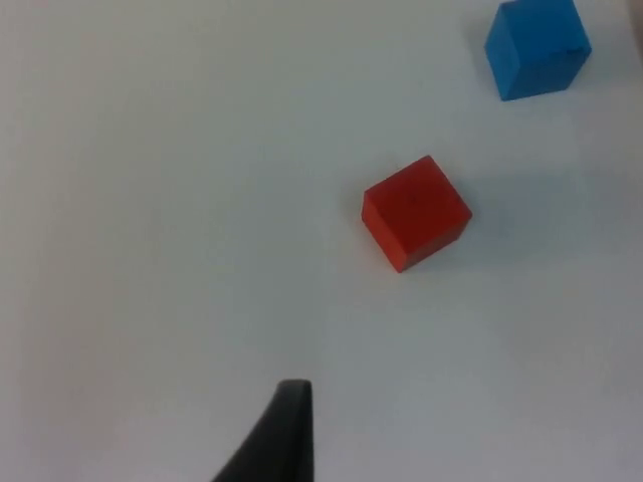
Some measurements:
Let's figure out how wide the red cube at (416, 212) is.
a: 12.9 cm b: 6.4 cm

b

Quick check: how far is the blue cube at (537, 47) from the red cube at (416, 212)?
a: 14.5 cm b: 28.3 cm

a

